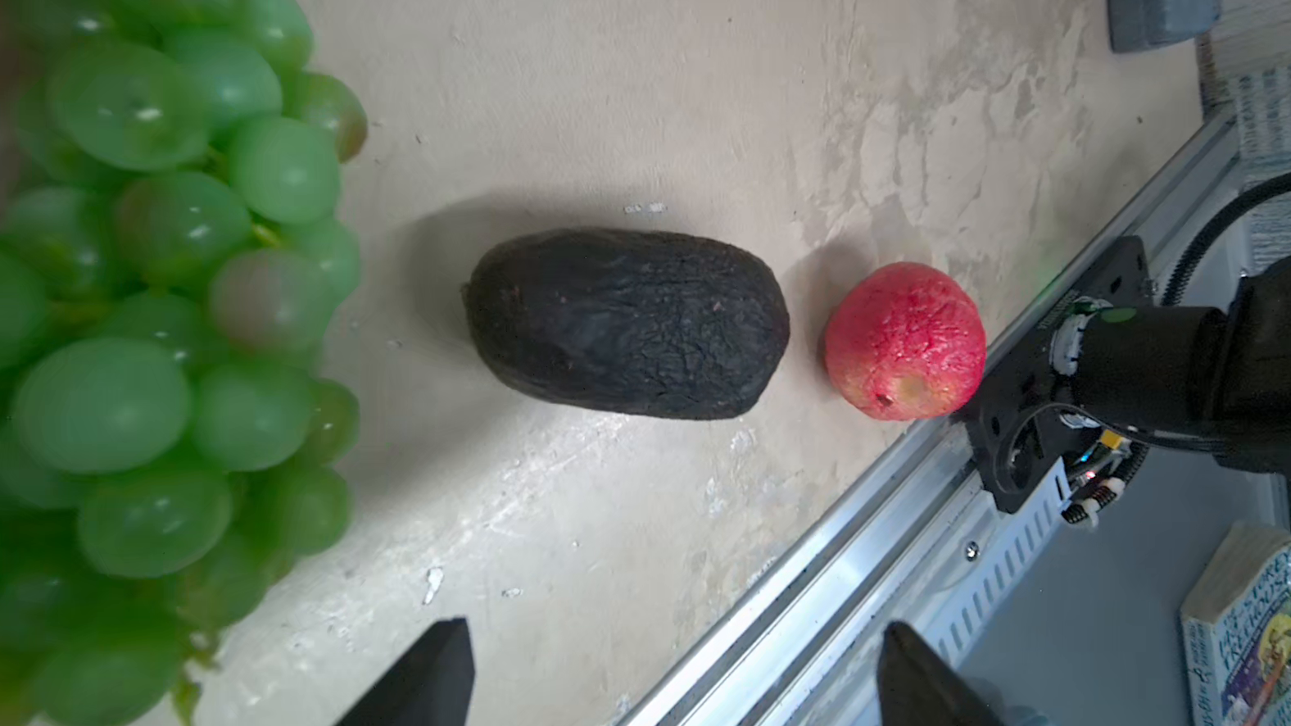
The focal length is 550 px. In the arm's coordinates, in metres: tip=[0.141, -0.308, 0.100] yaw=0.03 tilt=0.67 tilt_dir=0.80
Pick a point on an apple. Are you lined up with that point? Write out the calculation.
Apple: at (905, 331)
Spot straight below the gripper: (521, 508)
Error right in the picture ≈ 0.122 m
Error up in the picture ≈ 0.052 m
Picture right, in the arm's axes = (cos(yaw), sin(yaw)) = (cos(0.03), sin(0.03)) = (1.000, 0.030)
Picture up, in the arm's axes = (-sin(yaw), cos(yaw)) = (-0.030, 1.000)
Move = error right × picture right + error up × picture up = 0.122 × (1.000, 0.030) + 0.052 × (-0.030, 1.000) = (0.120, 0.056) m
New position = tip + move = (0.141, -0.308) + (0.120, 0.056) = (0.261, -0.252) m
Distance to move = √(0.120² + 0.056²) = 0.132 m
Lined up (within 0.02 m)? 0.132 ≥ 0.02, so no
